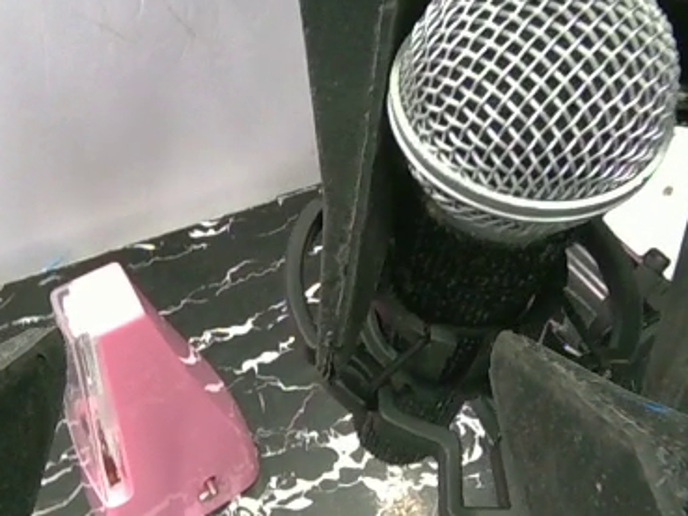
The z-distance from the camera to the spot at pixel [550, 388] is 12.1 centimetres.
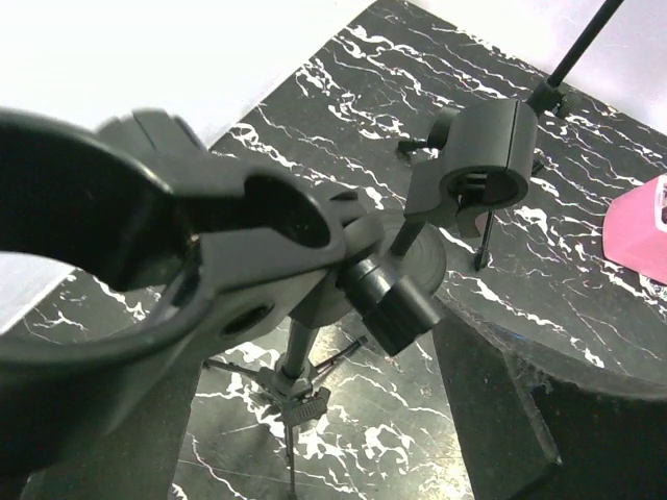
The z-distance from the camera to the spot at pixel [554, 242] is 46.9 centimetres.
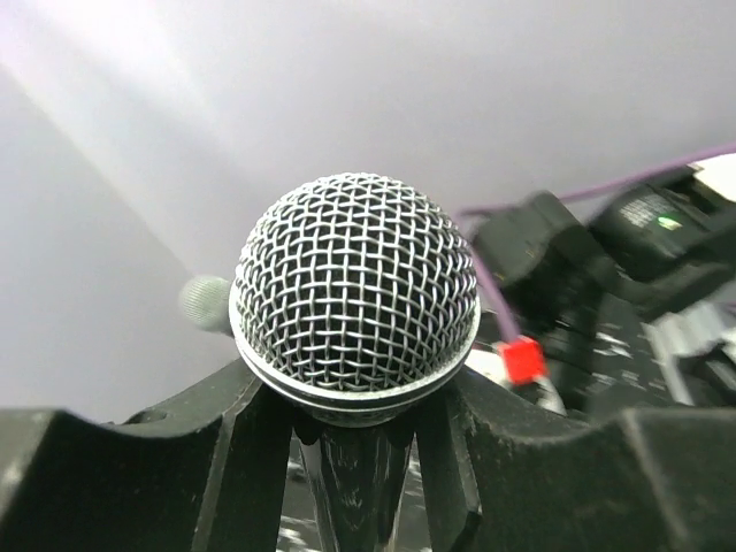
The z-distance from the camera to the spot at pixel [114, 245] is 71.3 centimetres.
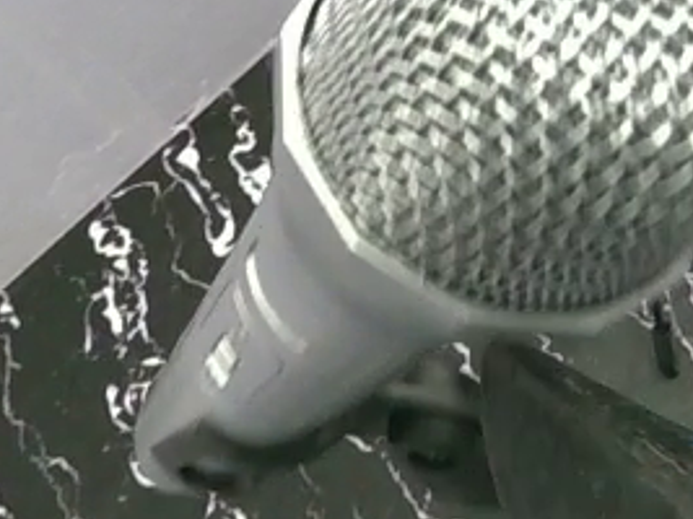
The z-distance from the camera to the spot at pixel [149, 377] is 61.7 centimetres.
